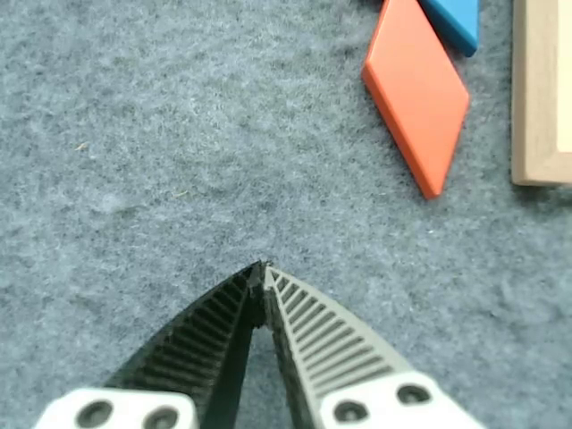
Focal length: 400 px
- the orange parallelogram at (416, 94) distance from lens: 5.0in
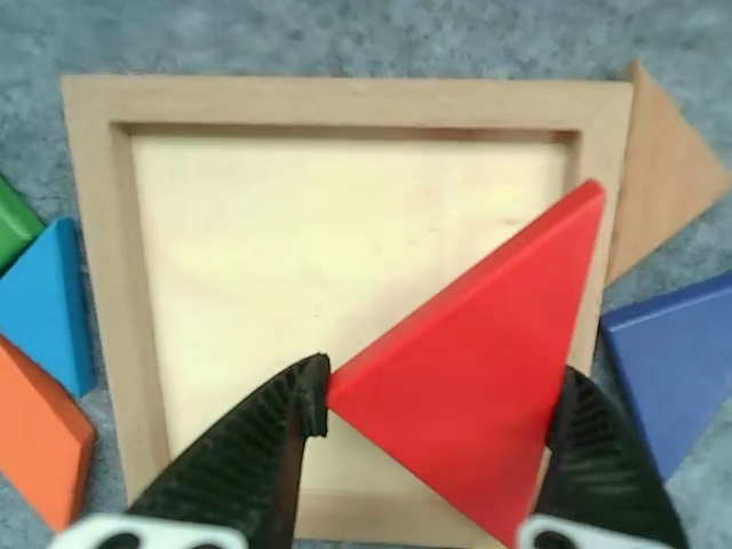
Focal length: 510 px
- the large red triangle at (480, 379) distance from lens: 4.5in
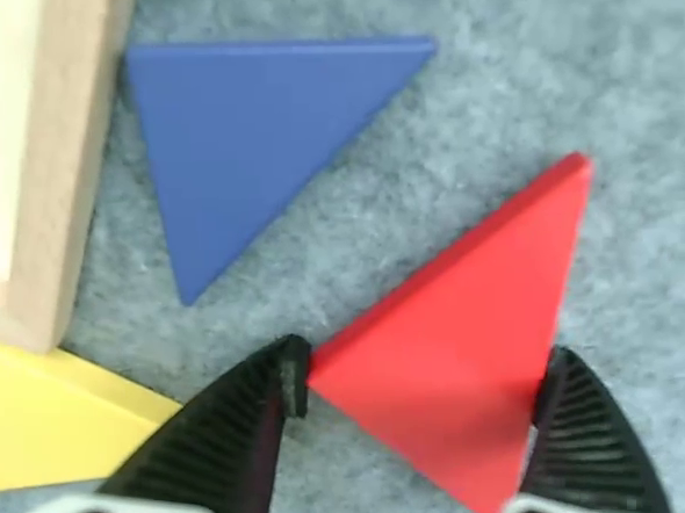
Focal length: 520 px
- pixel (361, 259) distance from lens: 4.2in
